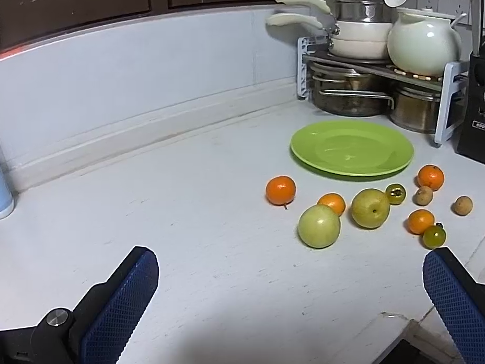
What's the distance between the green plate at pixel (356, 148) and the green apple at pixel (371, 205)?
roughly 0.224 m
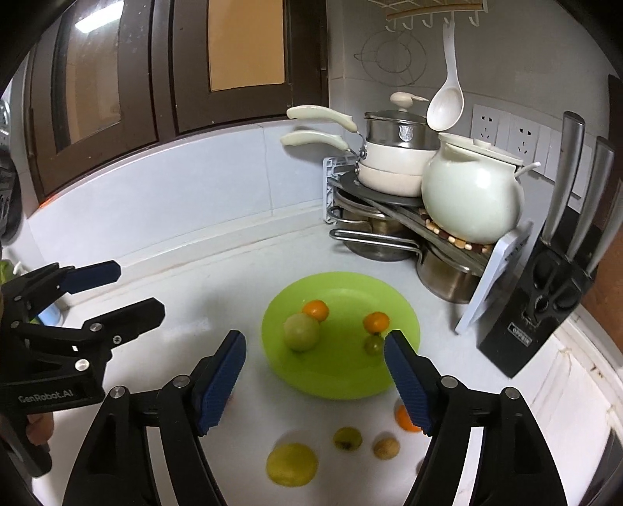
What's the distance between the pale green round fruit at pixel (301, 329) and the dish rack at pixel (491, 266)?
roughly 0.240 m
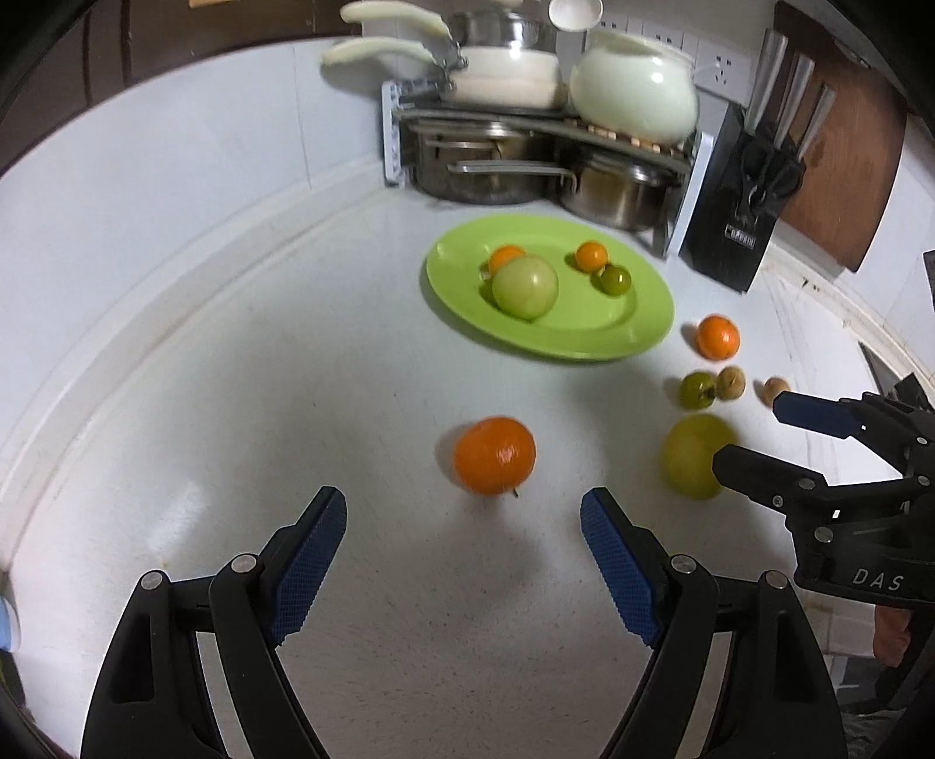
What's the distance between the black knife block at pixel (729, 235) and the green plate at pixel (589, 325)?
roughly 0.251 m
